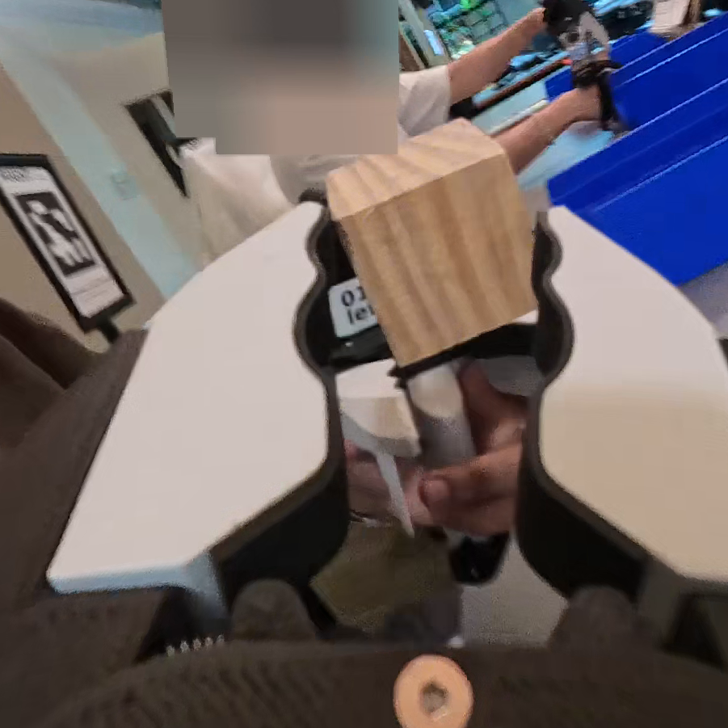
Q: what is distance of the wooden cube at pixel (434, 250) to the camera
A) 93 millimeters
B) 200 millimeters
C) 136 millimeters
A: C
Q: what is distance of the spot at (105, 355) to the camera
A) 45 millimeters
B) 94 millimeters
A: B
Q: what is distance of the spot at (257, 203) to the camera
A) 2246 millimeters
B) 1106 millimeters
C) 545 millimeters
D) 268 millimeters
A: B
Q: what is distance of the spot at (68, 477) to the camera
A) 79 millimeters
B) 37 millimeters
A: A
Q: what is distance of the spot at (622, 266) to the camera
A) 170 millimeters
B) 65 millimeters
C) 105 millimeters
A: C
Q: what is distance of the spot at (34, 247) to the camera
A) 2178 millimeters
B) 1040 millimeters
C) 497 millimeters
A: B
